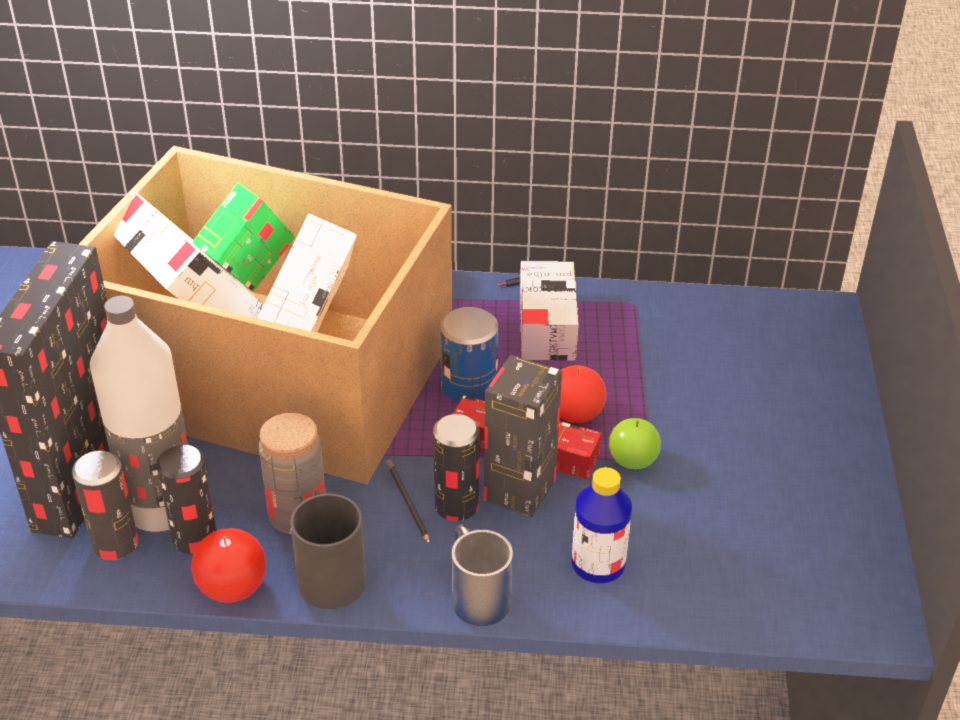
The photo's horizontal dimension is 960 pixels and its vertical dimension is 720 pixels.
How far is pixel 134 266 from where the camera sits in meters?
1.823

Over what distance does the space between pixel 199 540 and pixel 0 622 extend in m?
1.054

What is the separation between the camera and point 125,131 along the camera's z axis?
2.130 metres

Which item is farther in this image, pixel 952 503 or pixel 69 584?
pixel 69 584

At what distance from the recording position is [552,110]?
2046 millimetres

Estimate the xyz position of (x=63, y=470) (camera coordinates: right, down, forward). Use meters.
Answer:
(-0.476, 0.126, 1.583)

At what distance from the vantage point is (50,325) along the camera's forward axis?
1.502 metres

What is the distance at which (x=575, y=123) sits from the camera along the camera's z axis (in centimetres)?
205.8

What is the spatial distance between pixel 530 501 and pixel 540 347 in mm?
284

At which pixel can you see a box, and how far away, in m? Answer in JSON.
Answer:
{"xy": [521, 434], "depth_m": 1.584}

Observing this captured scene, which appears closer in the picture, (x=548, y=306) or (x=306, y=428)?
(x=306, y=428)

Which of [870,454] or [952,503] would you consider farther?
[870,454]

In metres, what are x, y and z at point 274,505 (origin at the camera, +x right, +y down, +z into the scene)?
(-0.239, 0.169, 1.613)

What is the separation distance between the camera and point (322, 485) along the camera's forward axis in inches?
63.75

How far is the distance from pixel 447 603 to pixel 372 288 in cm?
51.0

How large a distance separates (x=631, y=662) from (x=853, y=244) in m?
1.384

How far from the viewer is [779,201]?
2.120 meters

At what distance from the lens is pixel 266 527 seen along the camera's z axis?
5.418ft
